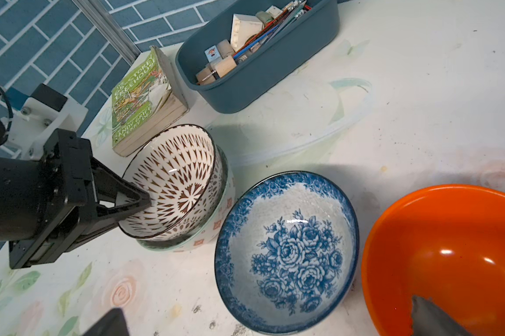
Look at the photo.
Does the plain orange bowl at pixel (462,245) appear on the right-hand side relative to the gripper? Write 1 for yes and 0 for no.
1

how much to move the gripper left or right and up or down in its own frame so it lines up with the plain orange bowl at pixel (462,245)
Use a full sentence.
The in-plane displacement from the gripper axis to the plain orange bowl at pixel (462,245) amounts to 137 mm to the right and 60 mm down.

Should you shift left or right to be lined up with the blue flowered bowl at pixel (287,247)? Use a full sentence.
To bring the tool in line with the blue flowered bowl at pixel (287,247), nudge it right.

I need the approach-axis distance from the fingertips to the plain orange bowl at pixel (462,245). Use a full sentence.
Depth-wise, along the approach, the plain orange bowl at pixel (462,245) lies in front of the fingers by 94 mm.

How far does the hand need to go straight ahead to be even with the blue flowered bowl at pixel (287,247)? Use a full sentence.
Along where the gripper points, the separation between its tips and the blue flowered bowl at pixel (287,247) is 141 mm.

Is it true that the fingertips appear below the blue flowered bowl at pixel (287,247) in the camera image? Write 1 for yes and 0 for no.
1.

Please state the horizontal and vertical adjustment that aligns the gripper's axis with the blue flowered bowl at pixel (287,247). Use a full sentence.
The alignment correction needed for the blue flowered bowl at pixel (287,247) in the end effector's frame is 20 mm to the right and 108 mm down.

